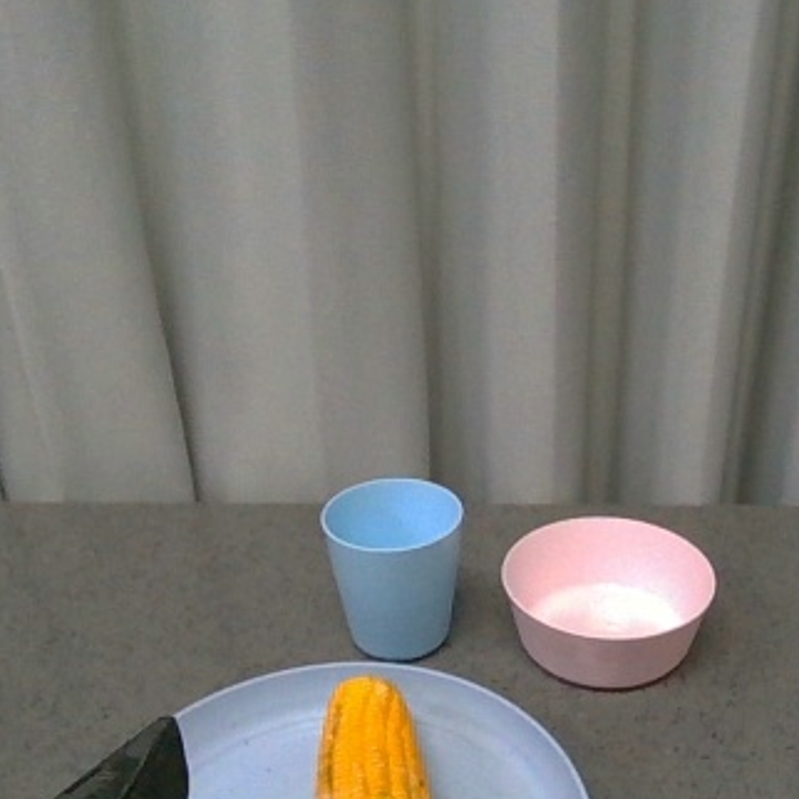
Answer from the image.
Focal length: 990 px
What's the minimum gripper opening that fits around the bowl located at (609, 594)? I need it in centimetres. About 11 cm, judging by the image.
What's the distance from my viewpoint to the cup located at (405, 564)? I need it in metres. Roughly 0.52 m from the viewpoint.
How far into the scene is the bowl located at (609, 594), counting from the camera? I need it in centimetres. 61 cm from the camera.
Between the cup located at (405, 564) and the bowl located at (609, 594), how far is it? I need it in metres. The distance is about 0.15 m.
